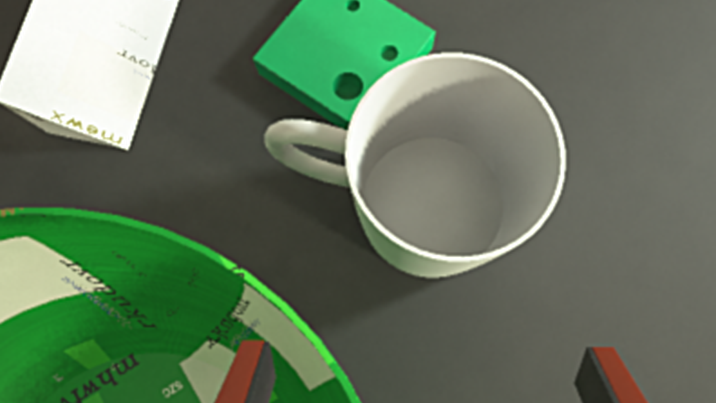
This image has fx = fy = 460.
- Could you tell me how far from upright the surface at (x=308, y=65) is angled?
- Roughly 90°.
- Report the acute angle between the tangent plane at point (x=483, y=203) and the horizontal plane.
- Roughly 0°.
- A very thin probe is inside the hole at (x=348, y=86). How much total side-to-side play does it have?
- Roughly 17 mm.
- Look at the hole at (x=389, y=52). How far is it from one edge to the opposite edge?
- Roughly 10 mm.
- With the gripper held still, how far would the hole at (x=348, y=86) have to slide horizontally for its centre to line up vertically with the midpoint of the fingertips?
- Roughly 144 mm.
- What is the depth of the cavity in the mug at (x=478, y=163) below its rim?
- Roughly 72 mm.
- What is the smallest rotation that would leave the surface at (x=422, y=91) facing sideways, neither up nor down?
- Roughly 2°.
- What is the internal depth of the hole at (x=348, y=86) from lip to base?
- Roughly 13 mm.
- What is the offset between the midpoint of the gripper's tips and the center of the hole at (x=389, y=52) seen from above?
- Roughly 162 mm.
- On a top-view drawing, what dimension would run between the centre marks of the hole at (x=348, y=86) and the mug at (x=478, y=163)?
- Roughly 79 mm.
